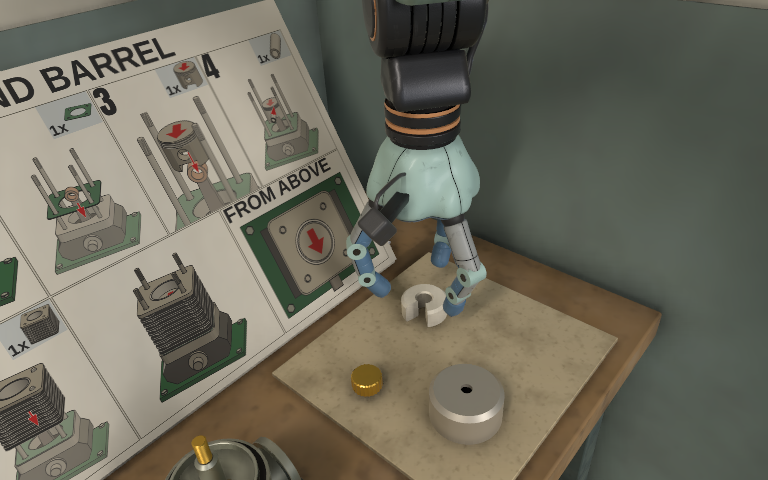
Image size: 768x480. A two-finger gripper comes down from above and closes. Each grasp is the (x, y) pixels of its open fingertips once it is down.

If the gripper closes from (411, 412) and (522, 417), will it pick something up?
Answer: Yes

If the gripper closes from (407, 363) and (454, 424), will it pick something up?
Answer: No

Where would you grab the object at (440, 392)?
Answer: [[416, 405], [516, 414]]

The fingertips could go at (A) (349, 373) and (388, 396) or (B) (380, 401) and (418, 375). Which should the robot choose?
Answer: A

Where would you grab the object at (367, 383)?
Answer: [[339, 389], [394, 382]]

